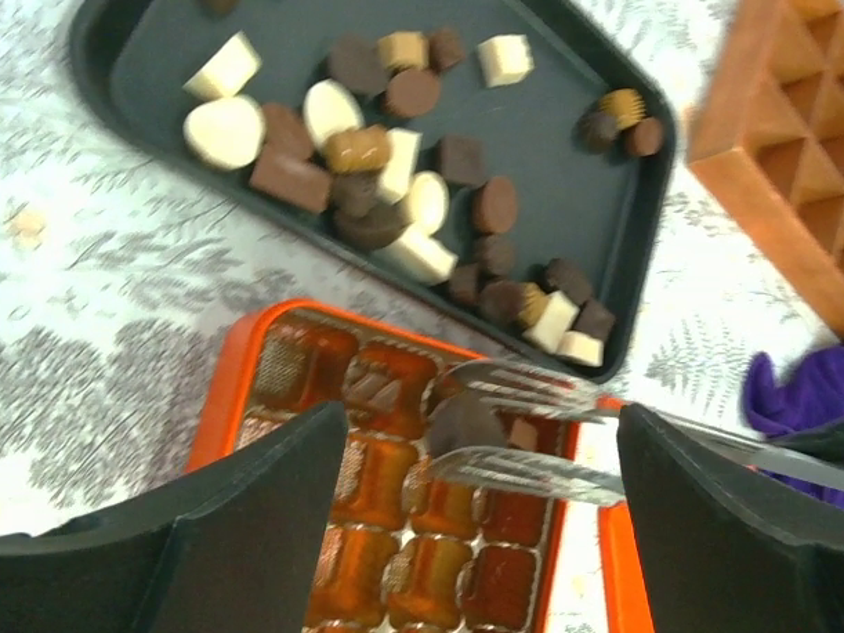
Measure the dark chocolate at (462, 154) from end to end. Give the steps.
Actual size ≈ 2.9 cm
Opposite edges: (462, 136), (462, 184)
Size in pixels = 184 - 136 = 48 px
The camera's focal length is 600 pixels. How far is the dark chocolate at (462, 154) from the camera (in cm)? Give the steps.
Distance from the camera = focal length · actual size / size in pixels = 600 · 2.9 / 48 = 36.2 cm
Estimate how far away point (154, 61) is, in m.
0.270
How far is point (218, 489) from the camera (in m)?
0.088
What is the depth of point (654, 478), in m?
0.120
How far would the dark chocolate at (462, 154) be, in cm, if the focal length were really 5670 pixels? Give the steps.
Distance from the camera = focal length · actual size / size in pixels = 5670 · 2.9 / 48 = 342.6 cm
